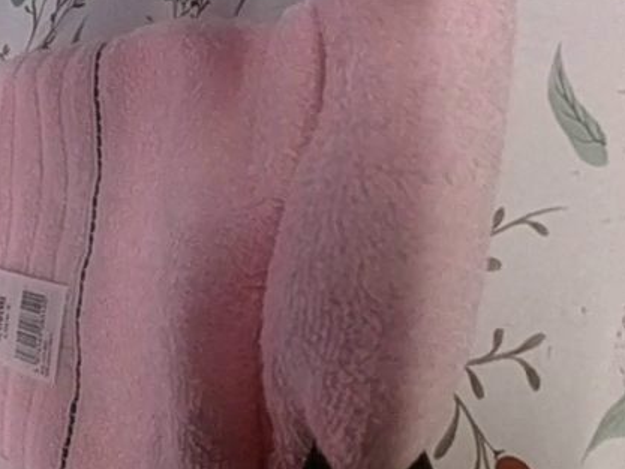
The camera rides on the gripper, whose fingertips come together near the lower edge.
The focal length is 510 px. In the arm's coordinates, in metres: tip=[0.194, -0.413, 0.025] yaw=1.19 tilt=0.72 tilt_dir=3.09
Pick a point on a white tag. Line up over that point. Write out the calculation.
White tag: pixel (26, 306)
Where the gripper would land: (367, 459)
Offset right in the picture ~ -0.118 m
Offset up in the picture ~ 0.027 m
Picture right, in the arm's axes = (cos(yaw), sin(yaw)) = (cos(1.19), sin(1.19)) = (0.372, 0.928)
Picture up, in the arm's axes = (-sin(yaw), cos(yaw)) = (-0.928, 0.372)
Move = offset right * picture right + offset up * picture up = -0.118 * (0.372, 0.928) + 0.027 * (-0.928, 0.372) = (-0.069, -0.099) m
Target = tip + move = (0.194, -0.413) + (-0.069, -0.099) = (0.125, -0.512) m
Length of the move = sqrt((-0.069)**2 + (-0.099)**2) = 0.121 m
Lined up to begin with (within 0.02 m)? 0.121 >= 0.02, so no
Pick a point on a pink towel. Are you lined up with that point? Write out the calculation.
Pink towel: pixel (255, 204)
Where the gripper would land: (367, 459)
Offset right in the picture ~ -0.023 m
Offset up in the picture ~ 0.052 m
Picture right, in the arm's axes = (cos(yaw), sin(yaw)) = (cos(1.19), sin(1.19)) = (0.372, 0.928)
Picture up, in the arm's axes = (-sin(yaw), cos(yaw)) = (-0.928, 0.372)
Move = offset right * picture right + offset up * picture up = -0.023 * (0.372, 0.928) + 0.052 * (-0.928, 0.372) = (-0.057, -0.002) m
Target = tip + move = (0.194, -0.413) + (-0.057, -0.002) = (0.137, -0.415) m
Length of the move = sqrt((-0.057)**2 + (-0.002)**2) = 0.057 m
Lined up (within 0.02 m)? 0.057 >= 0.02, so no
